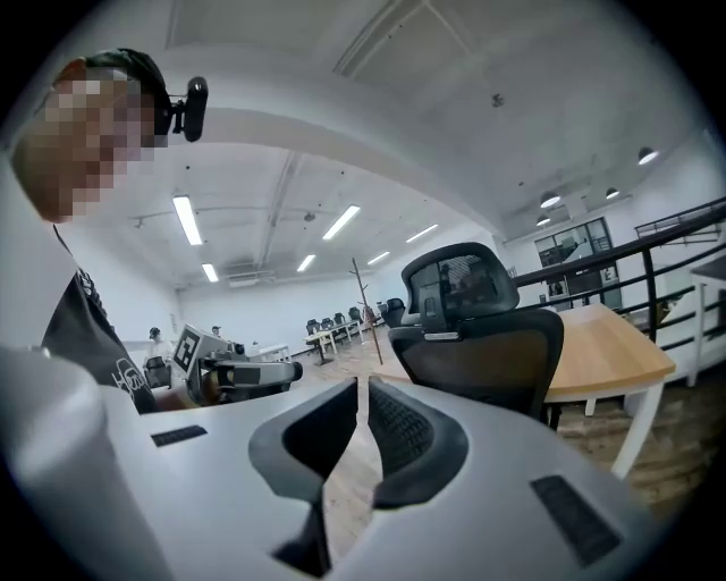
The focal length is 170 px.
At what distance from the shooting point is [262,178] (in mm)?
2172

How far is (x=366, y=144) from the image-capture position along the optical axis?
3.151 feet

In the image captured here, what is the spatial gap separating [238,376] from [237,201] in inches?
134.96

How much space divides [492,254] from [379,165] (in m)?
1.257

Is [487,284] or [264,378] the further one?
[487,284]

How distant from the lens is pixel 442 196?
187.3cm

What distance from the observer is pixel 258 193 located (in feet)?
7.945

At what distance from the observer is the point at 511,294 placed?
309 millimetres

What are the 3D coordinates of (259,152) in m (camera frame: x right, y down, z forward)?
(-1.376, -1.871, 1.714)

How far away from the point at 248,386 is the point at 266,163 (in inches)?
115.51

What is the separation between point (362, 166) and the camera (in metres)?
1.152

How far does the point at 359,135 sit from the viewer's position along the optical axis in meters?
0.920

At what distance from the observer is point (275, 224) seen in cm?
339.0

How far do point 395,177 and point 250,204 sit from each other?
8.762 feet

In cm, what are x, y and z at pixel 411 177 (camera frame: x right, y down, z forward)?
(46.5, -108.2, 141.2)
